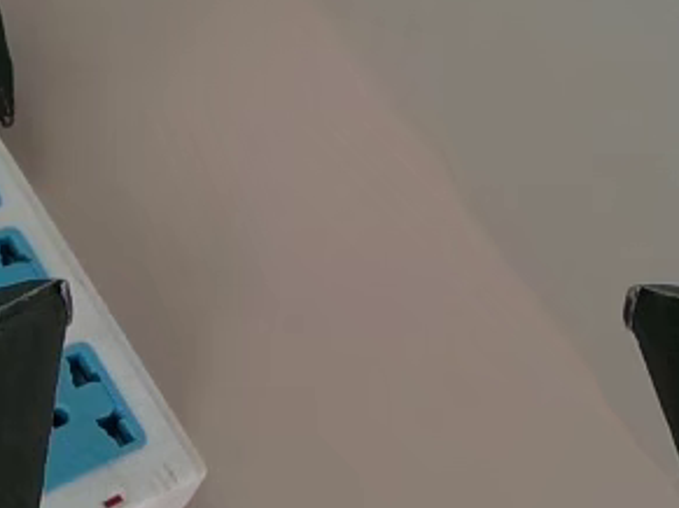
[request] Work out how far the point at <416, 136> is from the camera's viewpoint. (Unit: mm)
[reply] ~445 mm
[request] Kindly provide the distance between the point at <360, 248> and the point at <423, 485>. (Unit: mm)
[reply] ~101 mm
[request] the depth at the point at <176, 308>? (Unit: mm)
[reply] ~314 mm
